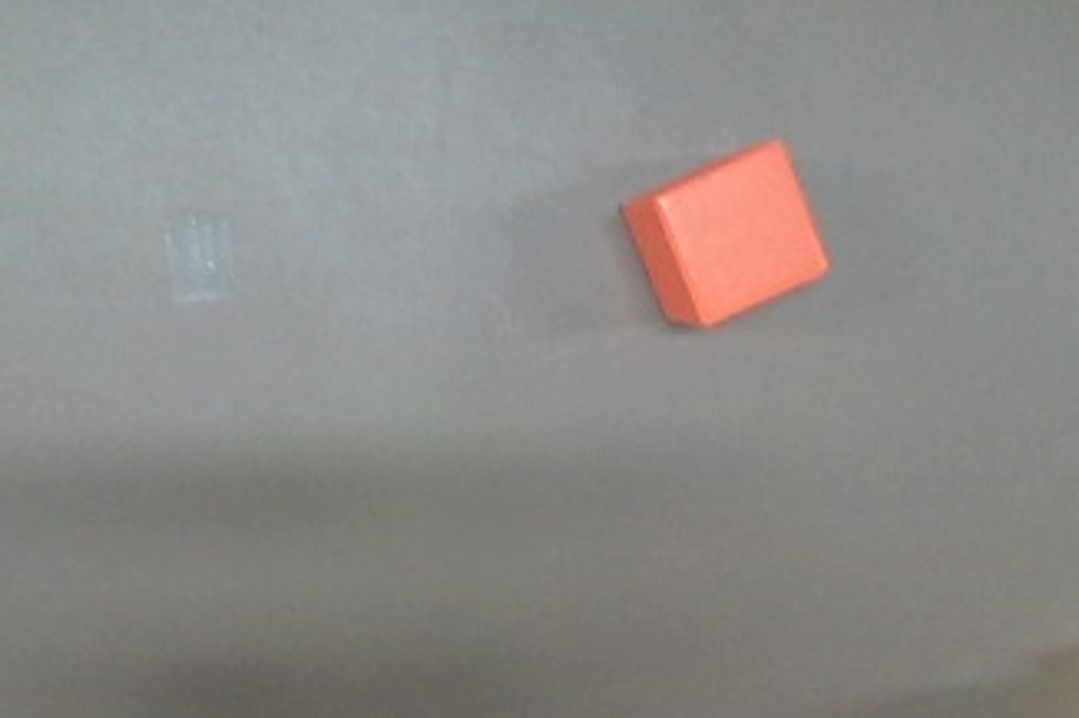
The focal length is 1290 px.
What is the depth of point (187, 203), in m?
0.48
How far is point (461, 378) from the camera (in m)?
0.50
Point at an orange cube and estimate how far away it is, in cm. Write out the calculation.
Location: (726, 236)
Edges: (650, 272), (804, 204)
Span in the image = sqrt((804 - 650)^2 + (272 - 204)^2) = 168 px
Real span: about 5.8 cm
Distance from the camera = focal length * real span / span in the image = 1290 * 5.8 / 168 = 44.5 cm
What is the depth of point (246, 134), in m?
0.48
